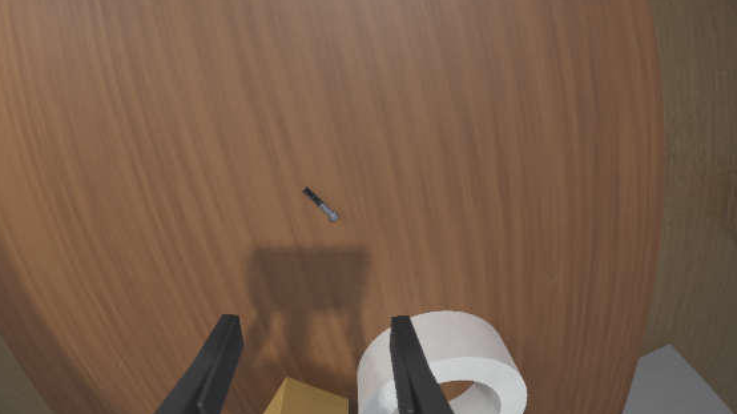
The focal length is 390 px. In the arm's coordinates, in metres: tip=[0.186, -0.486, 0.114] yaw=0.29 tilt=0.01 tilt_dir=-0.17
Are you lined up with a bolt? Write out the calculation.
Bolt: pixel (321, 204)
Spot straight below the gripper: (328, 214)
Gap right in the image ≈ -0.005 m
Gap up in the image ≈ 0.006 m
Image right, in the arm's axes = (cos(yaw), sin(yaw)) = (cos(0.29), sin(0.29)) = (0.958, 0.286)
Image up, in the arm's axes = (-sin(yaw), cos(yaw)) = (-0.286, 0.958)
Move = gap right · image right + gap up · image up = -0.005 · (0.958, 0.286) + 0.006 · (-0.286, 0.958) = (-0.007, 0.004) m
Target = tip + move = (0.186, -0.486) + (-0.007, 0.004) = (0.179, -0.482) m
Length of the move = √((-0.007)² + 0.004²) = 0.008 m
Lined up (within 0.02 m)? 0.008 < 0.02, so yes
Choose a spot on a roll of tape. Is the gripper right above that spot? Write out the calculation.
Roll of tape: pixel (448, 358)
Spot straight below the gripper: (328, 214)
Gap right in the image ≈ 0.066 m
Gap up in the image ≈ -0.071 m
Image right, in the arm's axes = (cos(yaw), sin(yaw)) = (cos(0.29), sin(0.29)) = (0.958, 0.286)
Image up, in the arm's axes = (-sin(yaw), cos(yaw)) = (-0.286, 0.958)
Move = gap right · image right + gap up · image up = 0.066 · (0.958, 0.286) + (-0.071) · (-0.286, 0.958) = (0.084, -0.049) m
Target = tip + move = (0.186, -0.486) + (0.084, -0.049) = (0.270, -0.535) m
Length of the move = √(0.084² + (-0.049)²) = 0.097 m
Lined up (within 0.02 m)? 0.097 ≥ 0.02, so no
